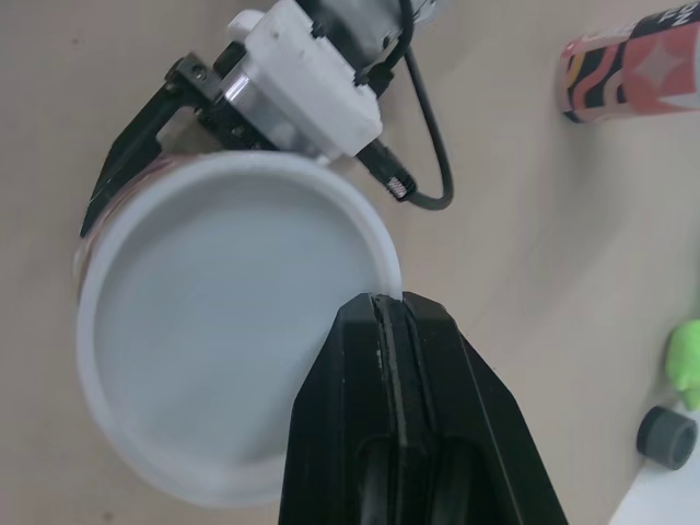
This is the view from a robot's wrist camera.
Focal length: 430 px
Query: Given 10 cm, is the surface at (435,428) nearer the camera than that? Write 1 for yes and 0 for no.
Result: 1
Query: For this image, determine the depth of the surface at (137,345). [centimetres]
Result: 8.5 cm.
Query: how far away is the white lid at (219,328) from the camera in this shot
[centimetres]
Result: 9.4 cm.
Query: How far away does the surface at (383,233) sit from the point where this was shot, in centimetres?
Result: 9.4 cm.
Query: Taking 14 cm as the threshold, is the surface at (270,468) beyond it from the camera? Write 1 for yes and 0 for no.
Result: 0
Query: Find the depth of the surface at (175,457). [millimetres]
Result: 88 mm.
